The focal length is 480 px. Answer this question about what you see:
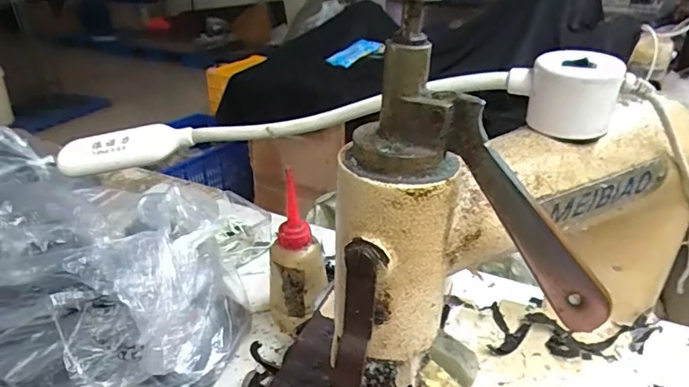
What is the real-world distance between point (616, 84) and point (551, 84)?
0.091 ft

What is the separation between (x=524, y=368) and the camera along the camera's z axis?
1.011 ft

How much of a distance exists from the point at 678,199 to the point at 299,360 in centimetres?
25.3

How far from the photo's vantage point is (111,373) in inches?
15.96

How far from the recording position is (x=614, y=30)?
58.34 inches

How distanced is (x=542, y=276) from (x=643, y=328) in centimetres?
20.8

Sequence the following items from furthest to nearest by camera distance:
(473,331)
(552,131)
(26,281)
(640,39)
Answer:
(640,39) → (26,281) → (473,331) → (552,131)

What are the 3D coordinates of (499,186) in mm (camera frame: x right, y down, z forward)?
(56, -3, 173)

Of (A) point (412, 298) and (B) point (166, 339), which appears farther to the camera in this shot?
(B) point (166, 339)

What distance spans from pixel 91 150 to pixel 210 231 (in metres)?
0.209

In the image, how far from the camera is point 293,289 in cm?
49.0

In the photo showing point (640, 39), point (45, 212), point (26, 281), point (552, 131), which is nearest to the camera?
point (552, 131)

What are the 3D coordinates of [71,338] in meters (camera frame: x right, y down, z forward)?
(-0.230, 0.122, 0.405)

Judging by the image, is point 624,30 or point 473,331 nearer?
point 473,331

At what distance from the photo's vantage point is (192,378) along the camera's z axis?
1.441 feet

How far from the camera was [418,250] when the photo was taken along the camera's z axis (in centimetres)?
18.4

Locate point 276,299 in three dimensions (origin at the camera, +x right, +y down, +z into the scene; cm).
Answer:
(-7.1, 11.1, 50.3)

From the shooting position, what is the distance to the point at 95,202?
514 mm

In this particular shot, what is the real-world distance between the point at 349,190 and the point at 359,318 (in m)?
0.052

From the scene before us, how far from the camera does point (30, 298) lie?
397mm

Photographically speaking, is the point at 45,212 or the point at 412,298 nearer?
the point at 412,298

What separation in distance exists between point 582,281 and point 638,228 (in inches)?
5.89

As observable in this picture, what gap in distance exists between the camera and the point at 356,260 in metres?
0.185
